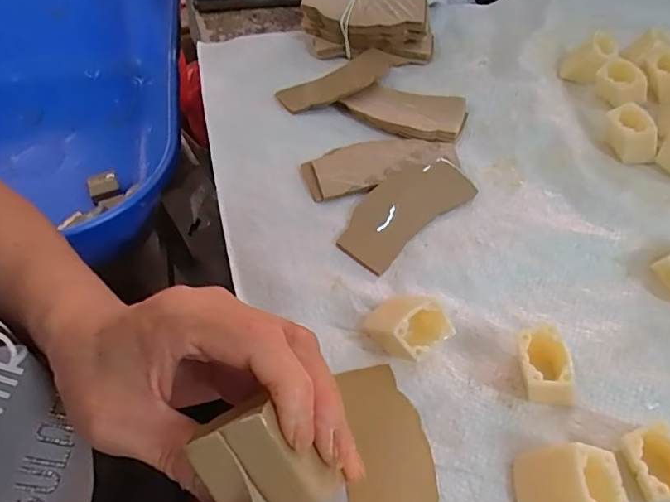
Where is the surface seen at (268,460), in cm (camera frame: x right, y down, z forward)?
(-2.2, 7.0, 16.6)

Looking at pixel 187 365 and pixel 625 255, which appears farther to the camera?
pixel 625 255

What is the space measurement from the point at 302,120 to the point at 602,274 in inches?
10.26

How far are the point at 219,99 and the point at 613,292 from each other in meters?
0.347

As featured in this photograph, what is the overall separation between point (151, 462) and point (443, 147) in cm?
30.6

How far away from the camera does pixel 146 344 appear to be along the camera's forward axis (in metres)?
0.186

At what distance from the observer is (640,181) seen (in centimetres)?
37.4

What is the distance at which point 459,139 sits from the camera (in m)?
0.402

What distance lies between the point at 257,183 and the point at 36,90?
72.3cm

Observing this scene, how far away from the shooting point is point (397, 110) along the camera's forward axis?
0.417 m

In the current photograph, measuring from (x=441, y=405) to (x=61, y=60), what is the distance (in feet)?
2.955

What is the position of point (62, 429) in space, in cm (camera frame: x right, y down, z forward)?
(-13.5, 8.8, 24.8)

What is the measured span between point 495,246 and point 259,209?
0.171 meters

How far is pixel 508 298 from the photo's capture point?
1.056ft

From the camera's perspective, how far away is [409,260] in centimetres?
34.0

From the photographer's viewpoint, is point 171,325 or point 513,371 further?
point 513,371

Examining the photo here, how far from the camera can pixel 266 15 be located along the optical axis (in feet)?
1.724

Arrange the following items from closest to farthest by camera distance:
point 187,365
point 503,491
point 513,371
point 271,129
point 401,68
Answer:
point 187,365 → point 503,491 → point 513,371 → point 271,129 → point 401,68

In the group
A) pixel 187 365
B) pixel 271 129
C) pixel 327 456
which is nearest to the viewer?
pixel 327 456

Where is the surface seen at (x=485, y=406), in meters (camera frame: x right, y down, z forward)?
(0.087, 0.089, 0.280)

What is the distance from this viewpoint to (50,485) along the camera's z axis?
240 millimetres

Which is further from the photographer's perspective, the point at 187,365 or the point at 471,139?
the point at 471,139

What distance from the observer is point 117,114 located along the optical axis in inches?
34.07
